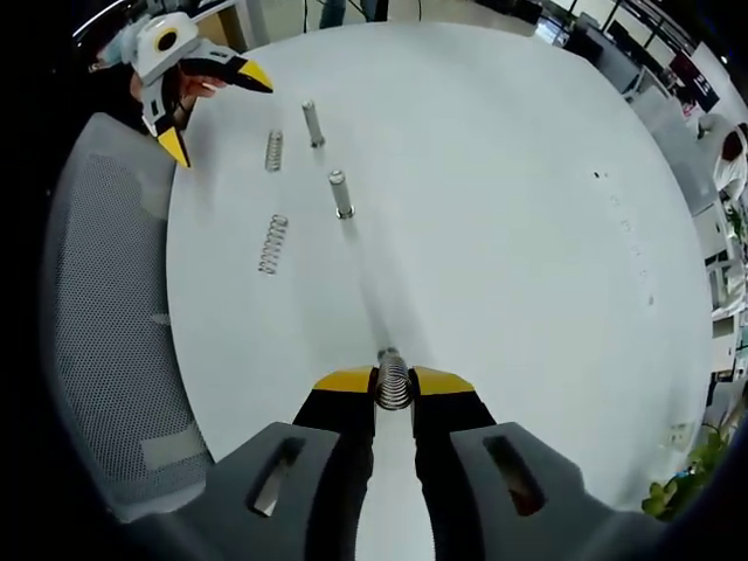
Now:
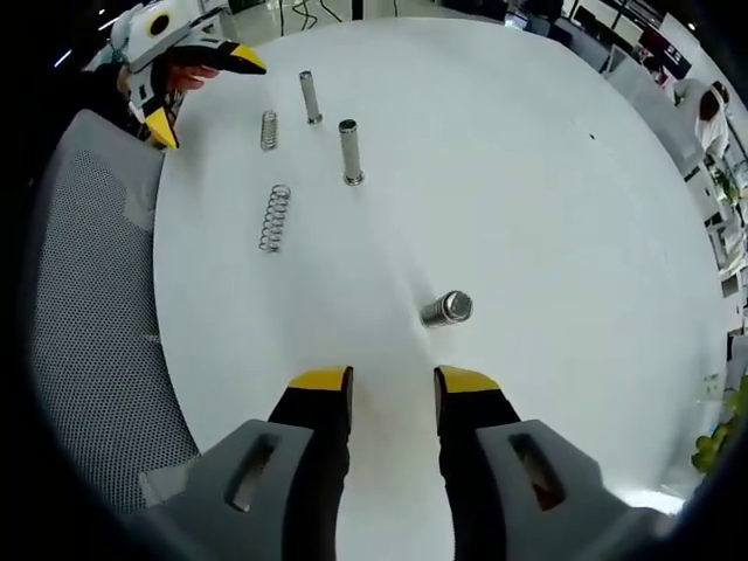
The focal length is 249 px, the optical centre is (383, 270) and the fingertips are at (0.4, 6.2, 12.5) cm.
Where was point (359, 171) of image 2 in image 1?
[349, 208]
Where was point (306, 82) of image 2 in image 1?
[309, 113]
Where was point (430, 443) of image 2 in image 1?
[405, 445]
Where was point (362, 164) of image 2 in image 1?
[355, 198]
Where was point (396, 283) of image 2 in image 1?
[381, 307]
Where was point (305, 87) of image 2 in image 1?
[308, 116]
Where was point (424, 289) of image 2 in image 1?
[407, 314]
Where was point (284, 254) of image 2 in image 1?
[281, 275]
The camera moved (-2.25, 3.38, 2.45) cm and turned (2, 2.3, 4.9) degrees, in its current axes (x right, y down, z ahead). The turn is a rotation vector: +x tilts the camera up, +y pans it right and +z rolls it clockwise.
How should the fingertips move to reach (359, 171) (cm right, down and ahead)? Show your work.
Same point in image 1: (349, 208)
Lens distortion: too large to triangulate
Estimated depth ~ 17.8 cm
Right of the camera ~ -1.8 cm
Down from the camera ~ -7.5 cm
Offset = (right, down, depth) - fingertips = (-1.8, -7.5, 17.8) - (0.4, 6.2, 12.5) = (-2.2, -13.7, 5.3) cm
Is that point where the fingertips would close? no
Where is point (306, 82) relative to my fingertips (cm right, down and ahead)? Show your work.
Same point in image 1: (309, 113)
Lens distortion: too large to triangulate
Estimated depth ~ 16.6 cm
Right of the camera ~ -6.8 cm
Down from the camera ~ -16.7 cm
Offset = (right, down, depth) - fingertips = (-6.8, -16.7, 16.6) - (0.4, 6.2, 12.5) = (-7.2, -22.9, 4.1) cm
Is that point where the fingertips would close? no
